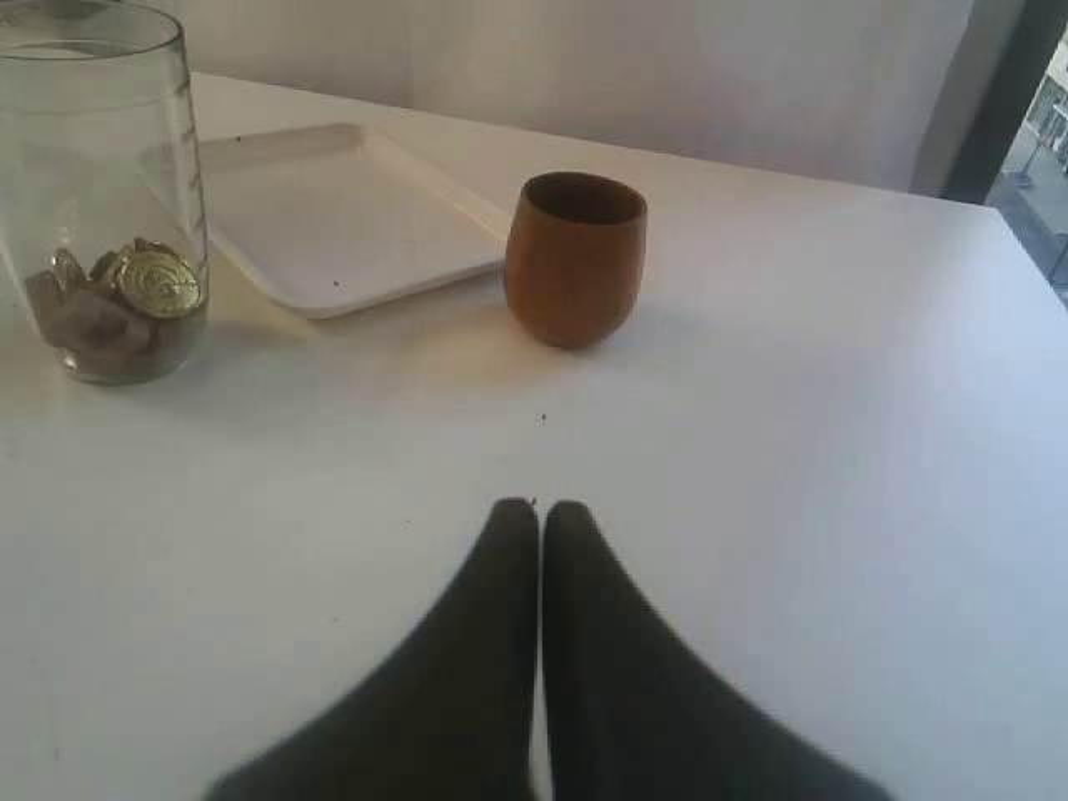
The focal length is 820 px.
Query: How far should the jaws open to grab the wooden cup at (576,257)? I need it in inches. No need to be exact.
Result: 3 inches
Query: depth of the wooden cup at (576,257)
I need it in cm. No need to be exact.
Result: 40 centimeters
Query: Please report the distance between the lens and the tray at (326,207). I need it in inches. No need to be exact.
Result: 22 inches
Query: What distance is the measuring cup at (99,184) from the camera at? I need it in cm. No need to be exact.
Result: 32 centimeters
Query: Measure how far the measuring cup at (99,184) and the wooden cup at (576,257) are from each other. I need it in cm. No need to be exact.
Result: 21 centimeters
